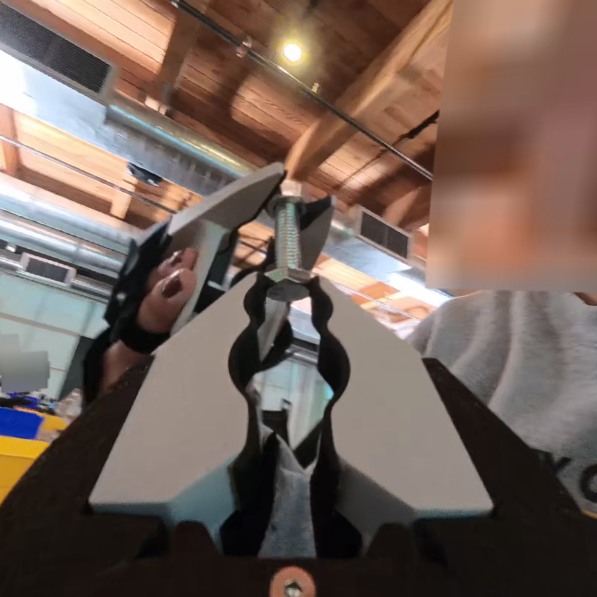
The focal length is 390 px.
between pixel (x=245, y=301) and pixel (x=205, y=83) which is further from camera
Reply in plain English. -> Between pixel (x=245, y=301) and pixel (x=205, y=83), the one lying at greater depth is pixel (x=205, y=83).
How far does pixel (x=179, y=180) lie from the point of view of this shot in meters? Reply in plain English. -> Along the camera's viewing axis, pixel (x=179, y=180) is 3.02 meters out.
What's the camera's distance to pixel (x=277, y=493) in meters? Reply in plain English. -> The depth at pixel (x=277, y=493) is 0.23 meters.
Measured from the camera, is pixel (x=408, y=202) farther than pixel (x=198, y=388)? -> Yes
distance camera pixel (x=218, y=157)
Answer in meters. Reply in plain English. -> Seen from the camera, pixel (x=218, y=157) lies at a depth of 2.93 meters.
